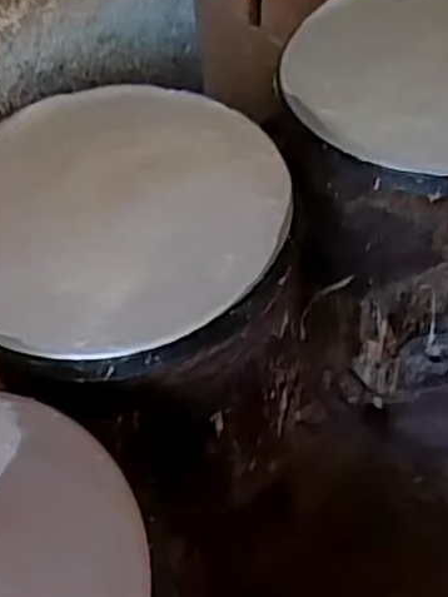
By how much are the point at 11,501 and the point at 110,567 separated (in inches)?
3.84

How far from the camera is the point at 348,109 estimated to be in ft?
2.760

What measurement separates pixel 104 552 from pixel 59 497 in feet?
0.193

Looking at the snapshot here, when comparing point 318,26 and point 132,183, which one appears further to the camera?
point 318,26

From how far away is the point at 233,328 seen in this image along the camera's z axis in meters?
0.698

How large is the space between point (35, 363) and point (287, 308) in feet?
0.893

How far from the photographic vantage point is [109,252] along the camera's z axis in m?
0.748

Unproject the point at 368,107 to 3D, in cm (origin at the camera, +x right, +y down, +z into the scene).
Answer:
(16.8, -21.9, 84.4)

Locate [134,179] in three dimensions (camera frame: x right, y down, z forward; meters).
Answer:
(-0.096, -0.128, 0.813)

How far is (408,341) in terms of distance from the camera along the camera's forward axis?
1033 millimetres

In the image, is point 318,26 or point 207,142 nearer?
point 207,142

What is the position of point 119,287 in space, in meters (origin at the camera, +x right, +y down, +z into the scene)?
(-0.100, -0.009, 0.720)

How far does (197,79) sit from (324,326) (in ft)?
1.392

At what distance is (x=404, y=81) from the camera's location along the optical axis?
86.8cm

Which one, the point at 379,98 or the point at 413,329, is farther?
the point at 413,329

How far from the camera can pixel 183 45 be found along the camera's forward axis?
1.084 m

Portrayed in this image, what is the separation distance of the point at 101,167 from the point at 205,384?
0.872ft

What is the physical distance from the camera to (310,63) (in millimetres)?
871

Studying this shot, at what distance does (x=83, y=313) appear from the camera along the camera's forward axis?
0.699m

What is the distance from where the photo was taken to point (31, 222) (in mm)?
764

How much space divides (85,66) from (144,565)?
2.307ft
